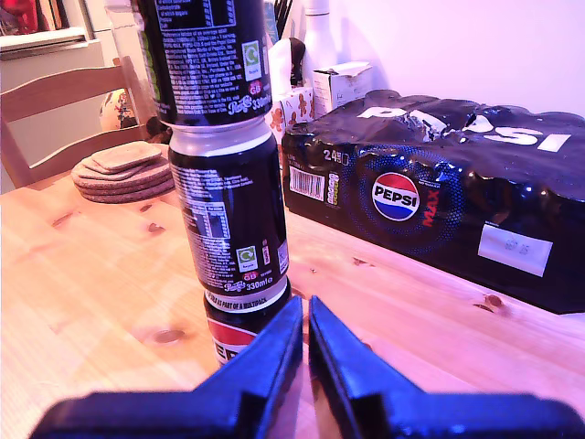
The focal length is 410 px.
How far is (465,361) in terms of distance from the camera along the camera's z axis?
35.8 cm

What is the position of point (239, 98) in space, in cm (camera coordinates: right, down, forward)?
(-3.1, -6.3, 21.2)

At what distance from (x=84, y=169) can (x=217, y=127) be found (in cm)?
58.0

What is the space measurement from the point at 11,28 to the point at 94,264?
2.17 m

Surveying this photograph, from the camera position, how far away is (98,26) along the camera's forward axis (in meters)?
2.28

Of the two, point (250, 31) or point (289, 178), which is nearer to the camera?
point (250, 31)

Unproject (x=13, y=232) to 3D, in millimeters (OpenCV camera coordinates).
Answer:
(-416, 16, 605)

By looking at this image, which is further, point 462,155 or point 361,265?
point 361,265

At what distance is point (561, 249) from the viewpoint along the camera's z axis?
371 mm

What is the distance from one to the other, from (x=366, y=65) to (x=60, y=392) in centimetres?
64.3

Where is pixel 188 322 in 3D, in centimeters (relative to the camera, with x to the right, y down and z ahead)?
(-11.2, 10.2, 42.1)

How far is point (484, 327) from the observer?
1.276 ft

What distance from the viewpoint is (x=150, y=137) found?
0.85 m

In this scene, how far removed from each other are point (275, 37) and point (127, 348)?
23.20 inches

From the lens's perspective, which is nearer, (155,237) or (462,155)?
(462,155)

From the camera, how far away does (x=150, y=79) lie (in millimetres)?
213

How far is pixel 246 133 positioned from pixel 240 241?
0.211ft

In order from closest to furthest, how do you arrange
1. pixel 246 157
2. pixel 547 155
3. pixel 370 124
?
1. pixel 246 157
2. pixel 547 155
3. pixel 370 124

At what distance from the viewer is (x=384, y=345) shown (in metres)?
0.38

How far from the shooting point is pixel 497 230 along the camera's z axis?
0.40m

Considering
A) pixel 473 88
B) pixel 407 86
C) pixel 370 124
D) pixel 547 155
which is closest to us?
pixel 547 155

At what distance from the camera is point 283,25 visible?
797 millimetres

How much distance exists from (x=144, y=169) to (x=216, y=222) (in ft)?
1.66
